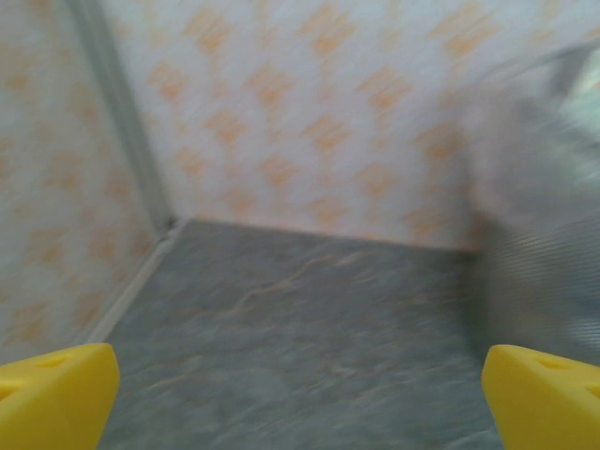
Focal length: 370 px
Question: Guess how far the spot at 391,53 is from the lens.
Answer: The spot at 391,53 sits about 402 millimetres away.

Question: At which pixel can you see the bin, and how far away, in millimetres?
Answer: 544,217, 244 millimetres

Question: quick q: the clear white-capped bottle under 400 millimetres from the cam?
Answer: This image doesn't seem to have a clear white-capped bottle in it.

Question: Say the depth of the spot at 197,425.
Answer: Maybe 367 millimetres.

